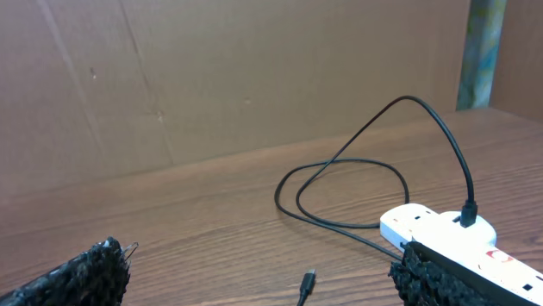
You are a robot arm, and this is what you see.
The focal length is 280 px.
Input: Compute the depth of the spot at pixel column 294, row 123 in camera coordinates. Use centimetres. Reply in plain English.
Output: From the lens, the spot at pixel column 294, row 123 is about 62.9 centimetres away.
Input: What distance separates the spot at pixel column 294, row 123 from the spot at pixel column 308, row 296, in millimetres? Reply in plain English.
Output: A straight line from the spot at pixel column 294, row 123 to the spot at pixel column 308, row 296 would be 405 millimetres long.
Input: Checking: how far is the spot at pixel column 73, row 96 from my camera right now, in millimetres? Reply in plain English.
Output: From where the picture was taken, the spot at pixel column 73, row 96 is about 564 millimetres away.
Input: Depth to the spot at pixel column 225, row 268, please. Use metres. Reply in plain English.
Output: Measured from the camera, the spot at pixel column 225, row 268 is 0.336 metres away.
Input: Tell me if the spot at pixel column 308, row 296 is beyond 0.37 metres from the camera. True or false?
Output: False.
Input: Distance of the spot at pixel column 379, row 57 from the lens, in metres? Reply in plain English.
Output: The spot at pixel column 379, row 57 lies at roughly 0.590 metres from the camera.
